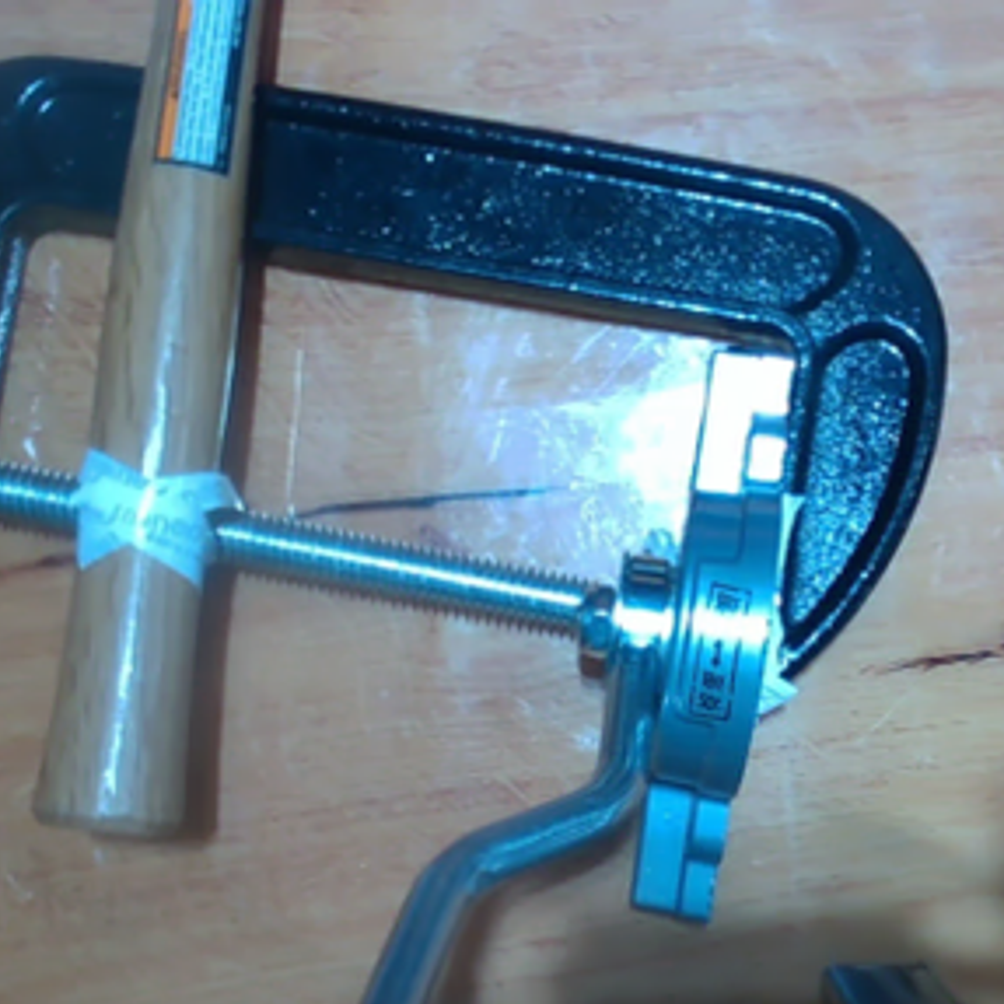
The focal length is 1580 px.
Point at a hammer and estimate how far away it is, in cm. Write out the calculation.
Position in the image: (113, 771)
Endpoints: (97, 405), (225, 423)
Apparent span = √((225 - 97)² + (423 - 405)²) = 129 px
Actual span ≈ 3.2 cm
Depth = focal length · actual span / apparent span = 1580 · 3.2 / 129 = 39.2 cm
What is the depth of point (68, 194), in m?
0.44
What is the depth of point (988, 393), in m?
0.44
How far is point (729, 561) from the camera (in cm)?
35.4
